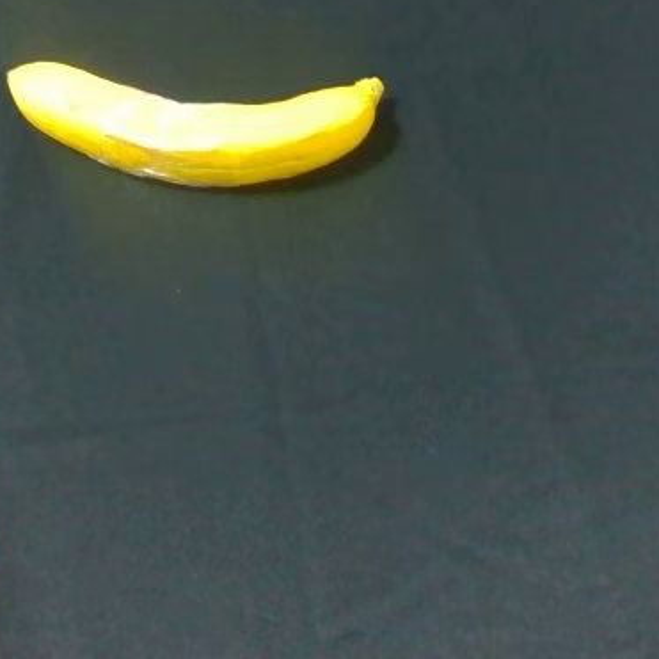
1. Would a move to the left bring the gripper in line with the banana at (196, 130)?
yes
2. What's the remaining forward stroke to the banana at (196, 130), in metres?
0.375 m
